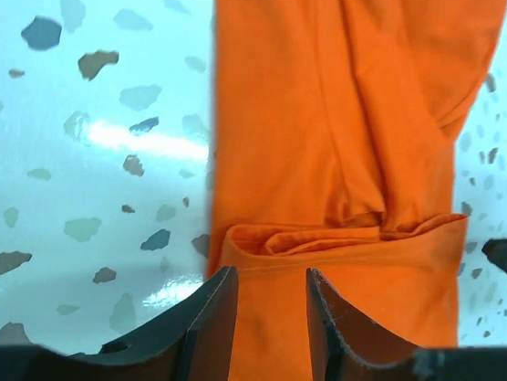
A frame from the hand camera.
Q: Suppose you drive the end effector forward by 0.08m. Would you still come up short of the orange cloth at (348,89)?
A: Yes
Q: Should the TCP slide left or right to align with the orange cloth? Use a full sentence.
A: The orange cloth is positioned to the gripper's right.
